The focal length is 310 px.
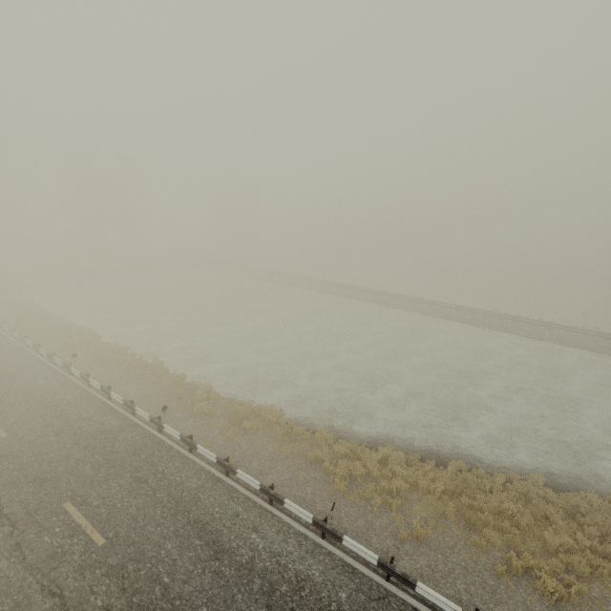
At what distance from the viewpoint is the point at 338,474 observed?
1157cm

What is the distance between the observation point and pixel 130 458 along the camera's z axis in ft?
38.0

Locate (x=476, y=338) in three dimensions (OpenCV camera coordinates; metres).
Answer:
(16.50, 3.17, 29.41)

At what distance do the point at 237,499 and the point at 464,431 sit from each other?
11665 mm

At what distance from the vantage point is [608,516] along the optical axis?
33.7ft

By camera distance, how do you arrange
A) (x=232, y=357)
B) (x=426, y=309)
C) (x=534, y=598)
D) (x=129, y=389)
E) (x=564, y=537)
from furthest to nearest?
(x=426, y=309), (x=232, y=357), (x=129, y=389), (x=564, y=537), (x=534, y=598)

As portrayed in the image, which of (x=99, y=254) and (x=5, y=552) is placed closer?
(x=5, y=552)

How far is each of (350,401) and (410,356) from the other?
29.4 ft

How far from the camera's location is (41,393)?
15086mm

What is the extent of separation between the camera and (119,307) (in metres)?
31.1

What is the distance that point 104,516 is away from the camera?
9.31 meters

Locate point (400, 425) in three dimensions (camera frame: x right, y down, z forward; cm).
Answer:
(486, 613, 1564)

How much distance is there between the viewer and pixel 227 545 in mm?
8789

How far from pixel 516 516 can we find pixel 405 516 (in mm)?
3962

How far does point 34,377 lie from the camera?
1645 cm

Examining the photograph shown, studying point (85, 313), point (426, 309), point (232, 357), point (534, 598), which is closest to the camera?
point (534, 598)

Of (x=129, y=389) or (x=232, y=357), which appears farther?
(x=232, y=357)

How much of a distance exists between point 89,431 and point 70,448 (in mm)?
1039

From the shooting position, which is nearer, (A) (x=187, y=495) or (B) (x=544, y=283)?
(A) (x=187, y=495)
